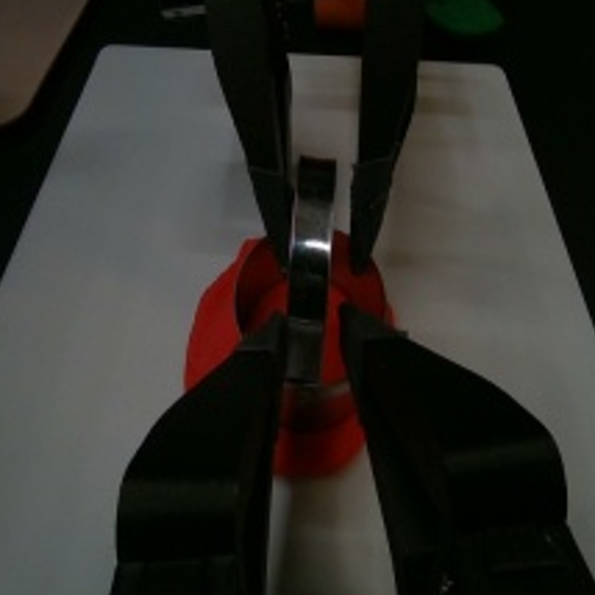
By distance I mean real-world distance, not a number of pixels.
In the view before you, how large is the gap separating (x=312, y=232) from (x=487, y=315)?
94mm

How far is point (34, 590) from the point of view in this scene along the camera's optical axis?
13.2 cm

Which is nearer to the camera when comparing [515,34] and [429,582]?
[429,582]

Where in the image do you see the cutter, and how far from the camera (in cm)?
(315,232), 12.3 cm

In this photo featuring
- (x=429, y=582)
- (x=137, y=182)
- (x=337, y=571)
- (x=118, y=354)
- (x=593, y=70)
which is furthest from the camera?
(x=593, y=70)

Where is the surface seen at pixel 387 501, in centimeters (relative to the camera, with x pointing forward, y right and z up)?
(11.1, 2.3, -3.9)

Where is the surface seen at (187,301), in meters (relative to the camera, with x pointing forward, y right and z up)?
(0.176, -0.044, -0.001)

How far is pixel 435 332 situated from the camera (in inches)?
6.82

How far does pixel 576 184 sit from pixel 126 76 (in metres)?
0.240

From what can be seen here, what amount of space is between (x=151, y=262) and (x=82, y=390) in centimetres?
4.7

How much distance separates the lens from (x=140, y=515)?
71 mm

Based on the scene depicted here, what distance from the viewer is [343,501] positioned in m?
0.145

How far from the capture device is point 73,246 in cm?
18.6

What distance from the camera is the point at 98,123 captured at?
0.716ft

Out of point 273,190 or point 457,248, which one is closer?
point 273,190

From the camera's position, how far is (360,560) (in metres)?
0.138

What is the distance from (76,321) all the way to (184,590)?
0.414ft

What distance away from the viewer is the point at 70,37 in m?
0.249
